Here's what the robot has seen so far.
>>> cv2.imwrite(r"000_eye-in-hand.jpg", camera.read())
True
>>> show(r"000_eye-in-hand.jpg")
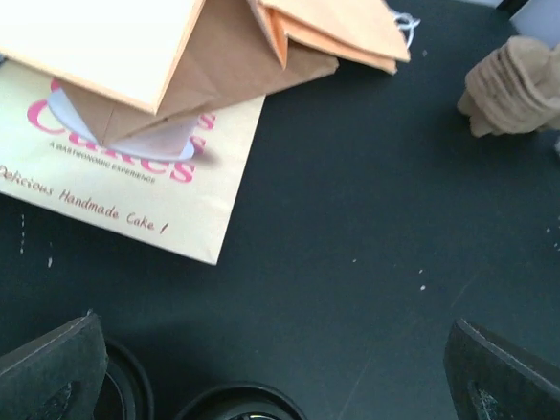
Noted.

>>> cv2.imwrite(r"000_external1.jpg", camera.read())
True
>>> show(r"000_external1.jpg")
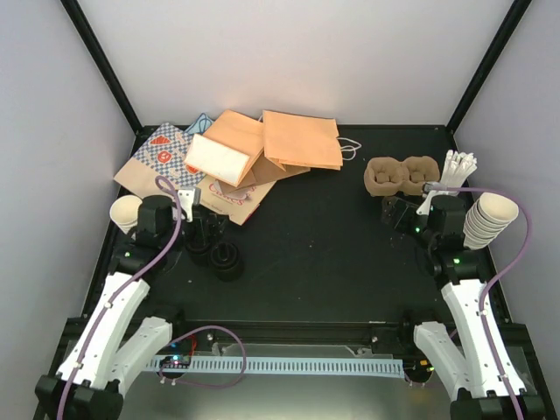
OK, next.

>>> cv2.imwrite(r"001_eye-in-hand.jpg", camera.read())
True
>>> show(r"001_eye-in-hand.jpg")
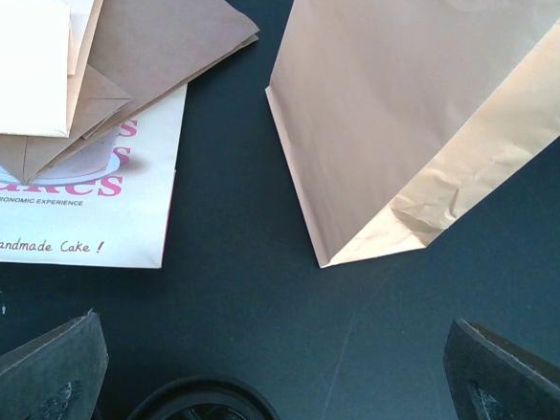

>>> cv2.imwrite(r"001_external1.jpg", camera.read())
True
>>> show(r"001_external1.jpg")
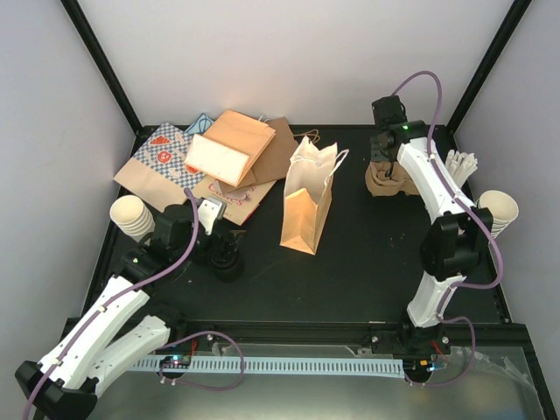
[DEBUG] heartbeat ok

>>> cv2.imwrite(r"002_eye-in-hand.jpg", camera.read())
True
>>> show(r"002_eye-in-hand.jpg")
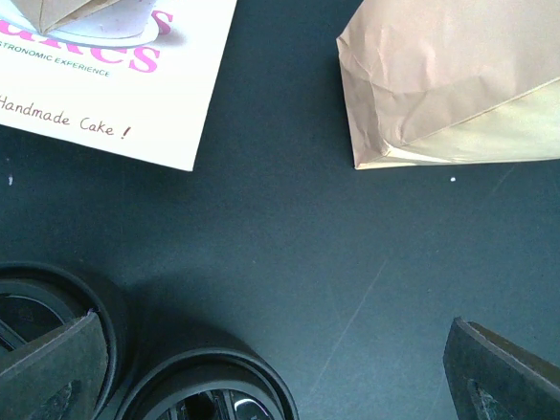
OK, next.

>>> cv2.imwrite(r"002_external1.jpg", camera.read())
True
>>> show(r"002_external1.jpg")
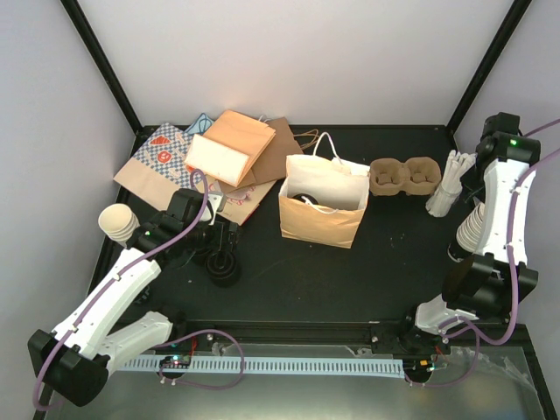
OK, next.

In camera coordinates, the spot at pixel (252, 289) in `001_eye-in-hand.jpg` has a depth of 0.306 m.
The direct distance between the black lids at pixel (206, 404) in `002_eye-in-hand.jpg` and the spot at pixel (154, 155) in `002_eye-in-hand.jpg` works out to 0.147 m.
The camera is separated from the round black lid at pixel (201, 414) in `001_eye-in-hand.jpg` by 0.176 m.
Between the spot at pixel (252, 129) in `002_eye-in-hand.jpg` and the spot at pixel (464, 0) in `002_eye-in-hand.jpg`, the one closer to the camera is the spot at pixel (464, 0) in `002_eye-in-hand.jpg`.
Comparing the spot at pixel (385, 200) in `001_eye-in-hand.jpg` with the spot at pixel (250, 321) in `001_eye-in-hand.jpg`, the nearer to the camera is the spot at pixel (385, 200) in `001_eye-in-hand.jpg`.
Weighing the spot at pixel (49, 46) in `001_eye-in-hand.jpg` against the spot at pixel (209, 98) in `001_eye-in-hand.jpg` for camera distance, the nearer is the spot at pixel (49, 46) in `001_eye-in-hand.jpg`.
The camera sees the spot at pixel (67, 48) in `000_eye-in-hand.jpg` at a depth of 0.281 m.
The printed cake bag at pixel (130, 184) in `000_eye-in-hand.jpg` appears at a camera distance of 0.287 m.
